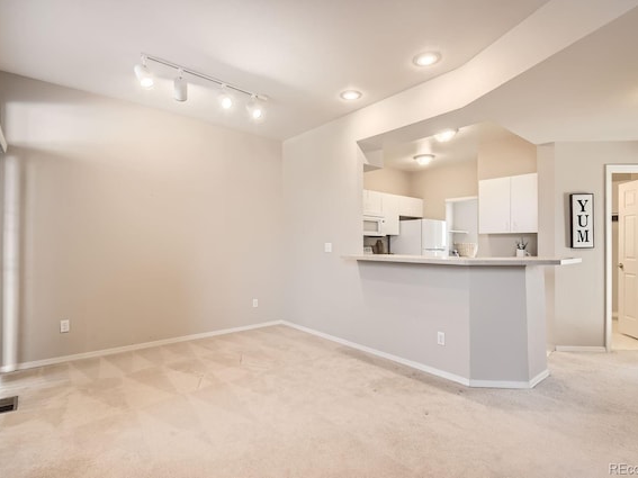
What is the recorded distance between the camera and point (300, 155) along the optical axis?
15.8ft

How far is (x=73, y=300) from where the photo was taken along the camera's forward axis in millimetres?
3485

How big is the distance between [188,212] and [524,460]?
3950 mm

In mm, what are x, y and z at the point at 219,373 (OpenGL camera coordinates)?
(-895, -1220, -3098)

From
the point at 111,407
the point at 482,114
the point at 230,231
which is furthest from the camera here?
the point at 230,231

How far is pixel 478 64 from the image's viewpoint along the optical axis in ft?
8.89

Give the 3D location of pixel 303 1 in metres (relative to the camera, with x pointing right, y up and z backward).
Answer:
(-0.10, 1.50, -2.17)

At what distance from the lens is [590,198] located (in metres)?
3.88

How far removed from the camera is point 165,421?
2290 millimetres

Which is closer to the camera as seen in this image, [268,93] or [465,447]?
[465,447]

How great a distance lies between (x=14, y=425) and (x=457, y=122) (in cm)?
414

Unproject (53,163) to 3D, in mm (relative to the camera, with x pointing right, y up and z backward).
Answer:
(-2608, 741, -3374)

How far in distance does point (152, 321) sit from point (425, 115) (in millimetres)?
3679

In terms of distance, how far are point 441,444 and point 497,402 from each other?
83 cm

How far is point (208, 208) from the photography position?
442 cm

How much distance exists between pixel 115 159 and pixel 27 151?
725mm

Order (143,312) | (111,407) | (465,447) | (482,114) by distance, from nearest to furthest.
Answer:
(465,447) → (111,407) → (482,114) → (143,312)

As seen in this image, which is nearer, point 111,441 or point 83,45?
point 111,441

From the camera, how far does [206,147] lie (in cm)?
440

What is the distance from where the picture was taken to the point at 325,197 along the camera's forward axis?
4.40 meters

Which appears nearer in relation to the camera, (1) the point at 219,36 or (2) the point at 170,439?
(2) the point at 170,439

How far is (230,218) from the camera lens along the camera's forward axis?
462cm

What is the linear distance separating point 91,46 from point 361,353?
12.2ft
